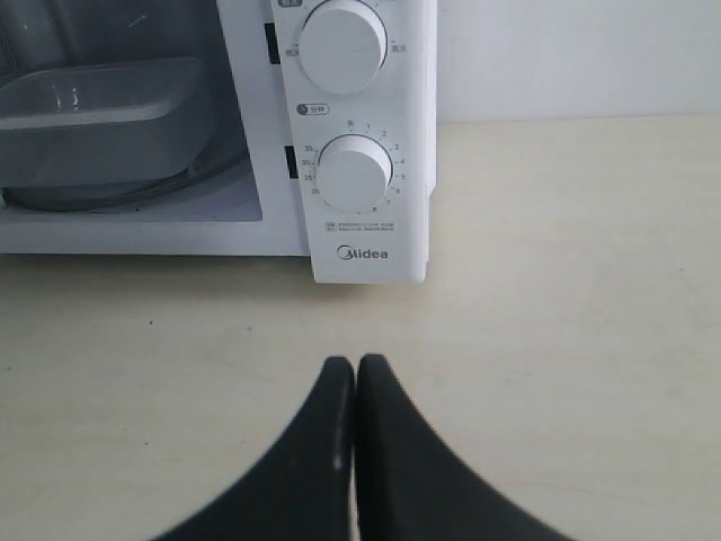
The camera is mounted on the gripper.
1. Which one is less deep in the scene, point [269, 26] or point [54, 175]? Answer in a sentence.
I'd say point [269, 26].
2. Work out how far point [76, 264] is from point [54, 175]. Report lengths in cm. Tell me briefly.
Just about 7.8 cm.
3. How far does the camera sit from point [53, 302] (cm)? Answer in a sentence.
It's roughly 43.7 cm from the lens.
4. How much distance lies between point [157, 278] and point [500, 321], point to point (cm)? Tell me briefly.
approx 27.2 cm
5. How far is point [53, 302] located from point [60, 158] (cm)? Tell me briefly.
Close to 11.3 cm.
6. Depth of point [60, 158] from the viewer (cm)? Answer in a sentence.
The camera is 44.1 cm from point [60, 158].
